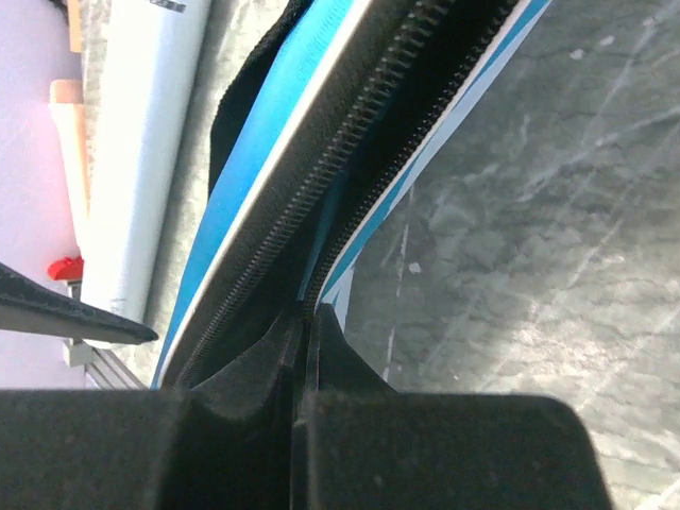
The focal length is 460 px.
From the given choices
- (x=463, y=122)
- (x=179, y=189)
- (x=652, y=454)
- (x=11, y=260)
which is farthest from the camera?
(x=11, y=260)

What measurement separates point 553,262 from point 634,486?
0.096 m

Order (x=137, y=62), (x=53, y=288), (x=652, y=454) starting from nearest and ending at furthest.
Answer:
(x=652, y=454)
(x=137, y=62)
(x=53, y=288)

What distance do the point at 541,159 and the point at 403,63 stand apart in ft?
0.457

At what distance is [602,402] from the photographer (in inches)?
7.64

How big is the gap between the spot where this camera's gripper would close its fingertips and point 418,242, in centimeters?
11.3

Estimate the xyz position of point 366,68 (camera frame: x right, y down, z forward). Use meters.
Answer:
(0.005, -0.033, 0.080)

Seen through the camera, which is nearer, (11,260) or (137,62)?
(137,62)

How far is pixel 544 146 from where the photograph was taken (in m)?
0.196

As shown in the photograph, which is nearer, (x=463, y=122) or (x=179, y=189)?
(x=463, y=122)

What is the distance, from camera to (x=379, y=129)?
0.294 feet

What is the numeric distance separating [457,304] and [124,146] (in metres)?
0.296

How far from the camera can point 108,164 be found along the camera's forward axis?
0.387 metres

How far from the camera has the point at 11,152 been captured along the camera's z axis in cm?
56.1

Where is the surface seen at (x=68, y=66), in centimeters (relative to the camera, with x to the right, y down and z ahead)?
(-35.1, -24.4, 58.1)

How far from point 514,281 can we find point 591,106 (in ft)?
0.259

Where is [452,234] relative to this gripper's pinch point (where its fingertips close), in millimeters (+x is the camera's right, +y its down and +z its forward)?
(66, -28, 83)

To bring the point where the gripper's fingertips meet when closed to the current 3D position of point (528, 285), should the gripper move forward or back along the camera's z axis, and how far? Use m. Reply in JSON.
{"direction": "forward", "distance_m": 0.060}

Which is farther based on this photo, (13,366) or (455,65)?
(13,366)

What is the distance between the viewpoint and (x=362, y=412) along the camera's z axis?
0.032 meters

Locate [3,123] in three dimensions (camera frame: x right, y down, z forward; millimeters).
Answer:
(-412, -161, 548)

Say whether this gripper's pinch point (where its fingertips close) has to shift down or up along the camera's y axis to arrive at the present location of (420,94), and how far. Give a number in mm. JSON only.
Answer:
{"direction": "up", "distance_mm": 48}

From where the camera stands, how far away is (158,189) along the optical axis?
40.9 cm

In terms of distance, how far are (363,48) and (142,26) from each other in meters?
0.302

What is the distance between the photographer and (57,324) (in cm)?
15.5

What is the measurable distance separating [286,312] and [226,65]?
27.7 cm

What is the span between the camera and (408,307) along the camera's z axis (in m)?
0.258
